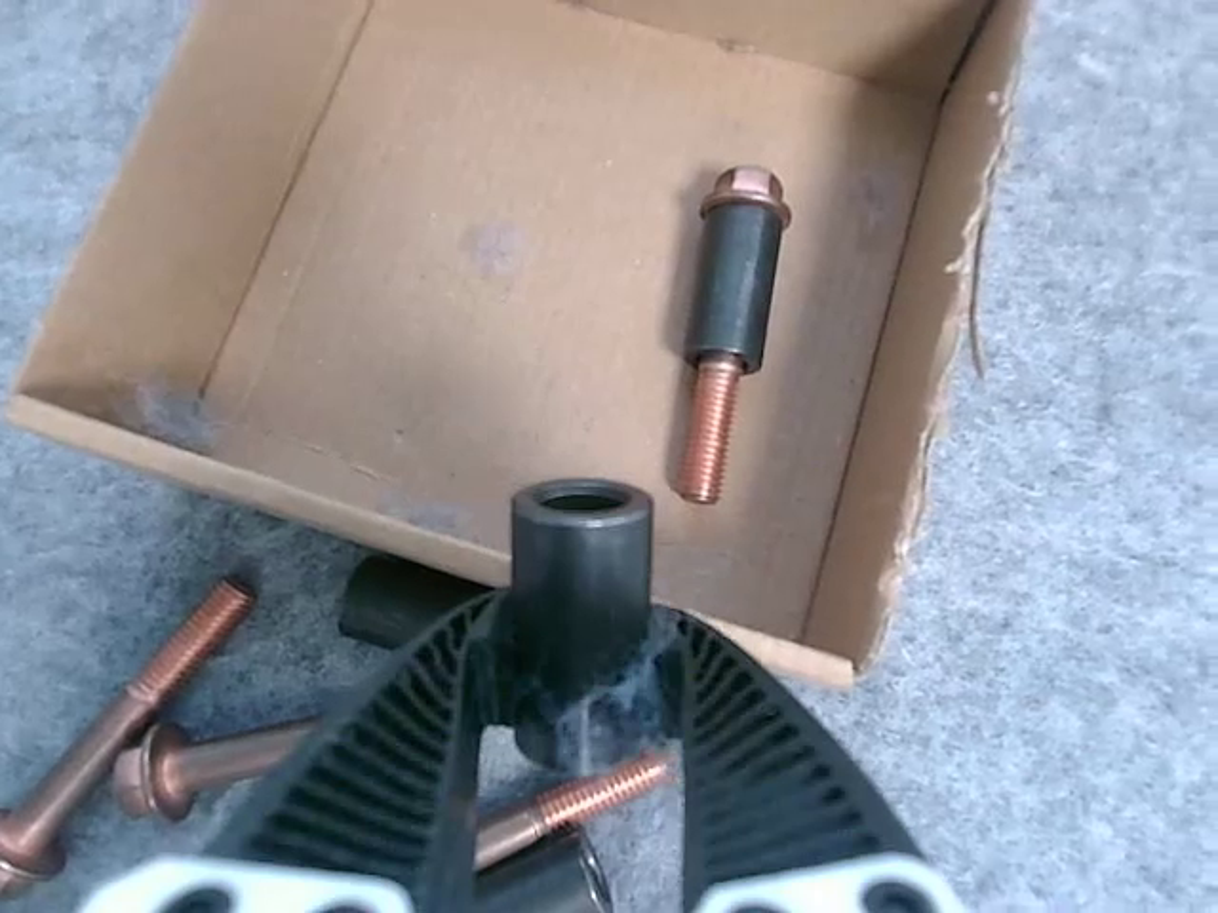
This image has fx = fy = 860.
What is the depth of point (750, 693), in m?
0.102
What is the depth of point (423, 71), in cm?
22.1
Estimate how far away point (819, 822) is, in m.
0.083
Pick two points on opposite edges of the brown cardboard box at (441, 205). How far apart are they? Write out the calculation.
True span ≈ 15.7 cm
Edge pixels: (147, 122), (953, 350)
Apparent span = √((953 − 147)² + (350 − 122)²) = 838 px
